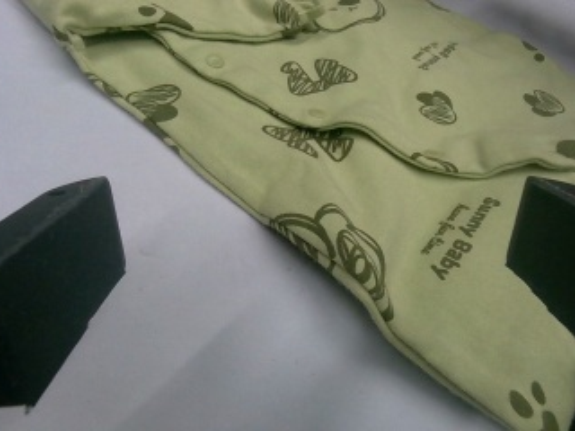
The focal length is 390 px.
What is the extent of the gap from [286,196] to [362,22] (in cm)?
17.2

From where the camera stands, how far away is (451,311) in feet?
0.448

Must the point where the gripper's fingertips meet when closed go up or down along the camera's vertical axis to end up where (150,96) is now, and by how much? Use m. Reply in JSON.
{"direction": "up", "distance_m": 0.052}

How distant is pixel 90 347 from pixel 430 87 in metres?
0.213

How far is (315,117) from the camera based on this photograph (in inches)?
7.52

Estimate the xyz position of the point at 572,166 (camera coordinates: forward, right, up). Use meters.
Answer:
(0.179, 0.134, 0.023)

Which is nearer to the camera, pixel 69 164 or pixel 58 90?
pixel 69 164

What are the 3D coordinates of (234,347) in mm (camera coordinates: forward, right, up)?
(125, -17, -42)

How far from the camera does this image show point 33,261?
0.062 metres

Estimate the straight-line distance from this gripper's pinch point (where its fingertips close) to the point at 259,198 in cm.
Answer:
5.6

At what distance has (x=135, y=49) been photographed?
0.201 metres

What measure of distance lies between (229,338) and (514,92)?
23.2cm

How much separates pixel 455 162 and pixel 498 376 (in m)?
0.100

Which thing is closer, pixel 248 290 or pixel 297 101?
pixel 248 290

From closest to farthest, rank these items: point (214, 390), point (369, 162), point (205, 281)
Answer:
point (214, 390) → point (205, 281) → point (369, 162)

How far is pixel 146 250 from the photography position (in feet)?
0.461

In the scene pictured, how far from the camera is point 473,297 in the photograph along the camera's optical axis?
0.142m

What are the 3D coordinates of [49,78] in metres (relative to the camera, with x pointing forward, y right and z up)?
(0.186, -0.112, 0.065)

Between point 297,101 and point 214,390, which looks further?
point 297,101

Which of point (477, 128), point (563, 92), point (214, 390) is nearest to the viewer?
point (214, 390)

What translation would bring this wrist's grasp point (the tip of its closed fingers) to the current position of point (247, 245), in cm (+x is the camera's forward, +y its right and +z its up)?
(4.1, -2.3, -1.6)

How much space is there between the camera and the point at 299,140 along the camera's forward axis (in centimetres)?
17.9

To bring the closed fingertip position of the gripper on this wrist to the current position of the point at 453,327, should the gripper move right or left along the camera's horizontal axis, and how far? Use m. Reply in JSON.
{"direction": "right", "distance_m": 0.050}

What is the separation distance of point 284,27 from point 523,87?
15.8 cm

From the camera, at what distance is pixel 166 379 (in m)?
0.116

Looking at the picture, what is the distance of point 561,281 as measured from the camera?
0.075m

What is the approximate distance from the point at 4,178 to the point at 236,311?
0.102 metres
